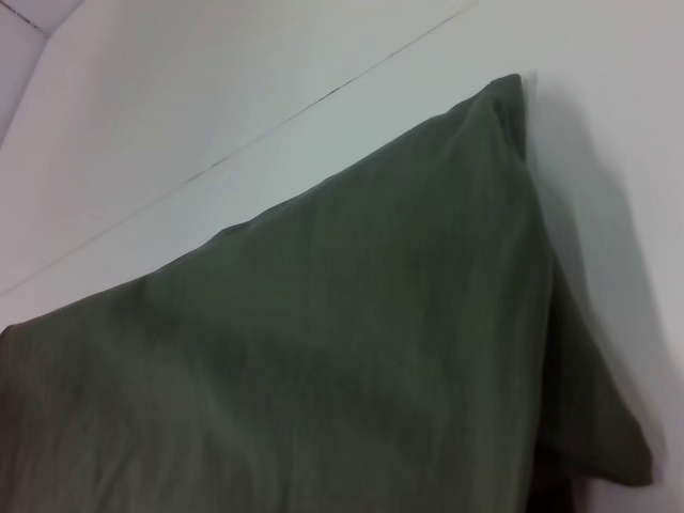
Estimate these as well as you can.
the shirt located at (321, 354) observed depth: 30.2 cm
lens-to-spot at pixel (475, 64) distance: 34.9 cm
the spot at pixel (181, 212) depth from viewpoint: 50.2 cm
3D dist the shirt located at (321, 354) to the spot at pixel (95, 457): 17.9 cm
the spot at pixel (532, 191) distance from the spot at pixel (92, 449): 30.2 cm
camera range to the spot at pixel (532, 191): 26.1 cm
